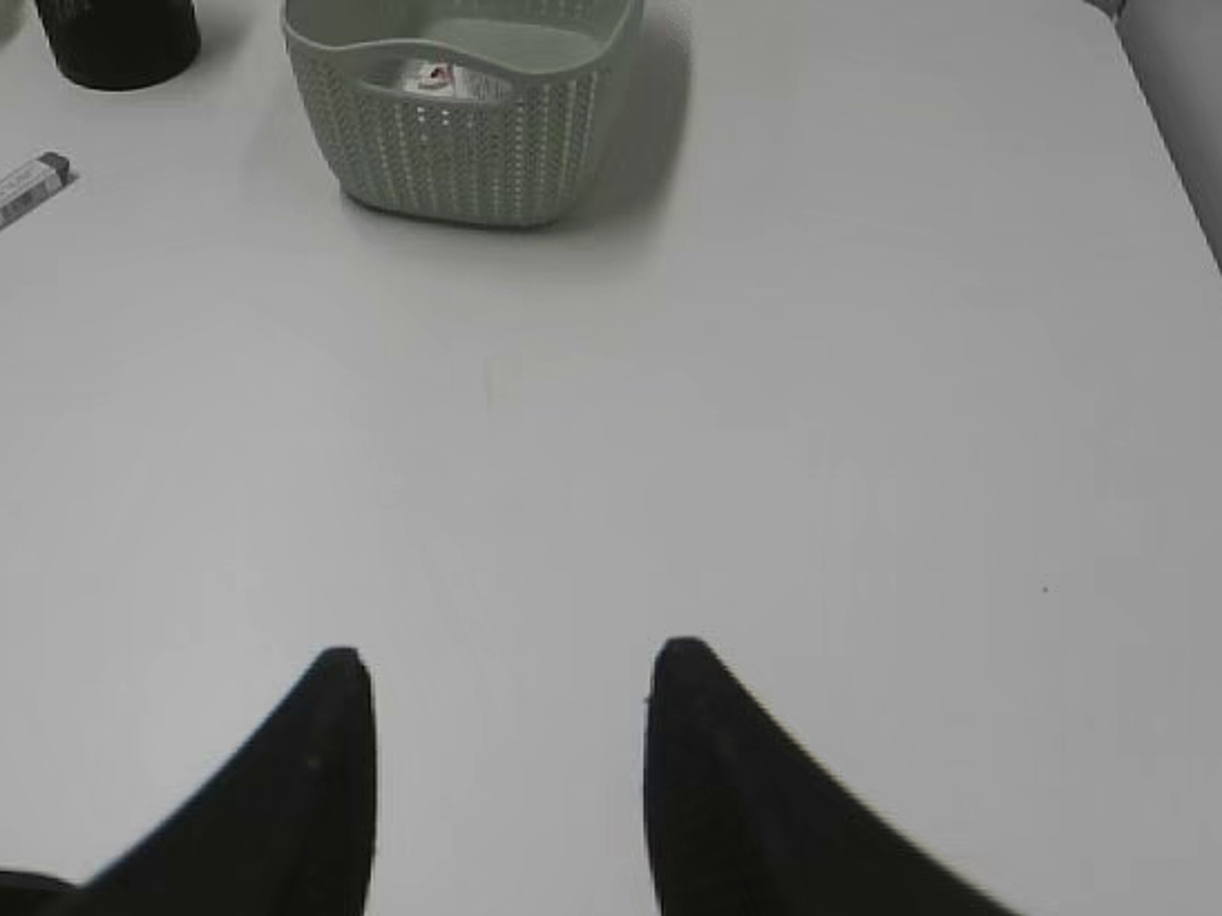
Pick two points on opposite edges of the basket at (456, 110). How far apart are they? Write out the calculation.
Real size ≈ 13.5 cm
Edge pixels: (309, 113), (617, 113)
Apparent size = 617 − 309 = 308 px
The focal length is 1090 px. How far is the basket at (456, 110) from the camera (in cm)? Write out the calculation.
Depth = focal length × real size ÷ apparent size = 1090 × 13.5 ÷ 308 = 47.8 cm
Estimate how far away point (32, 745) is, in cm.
35.8
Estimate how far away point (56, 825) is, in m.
0.342
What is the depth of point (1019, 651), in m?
0.379
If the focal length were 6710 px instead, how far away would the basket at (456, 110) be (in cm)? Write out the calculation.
Depth = focal length × real size ÷ apparent size = 6710 × 13.5 ÷ 308 = 294.1 cm
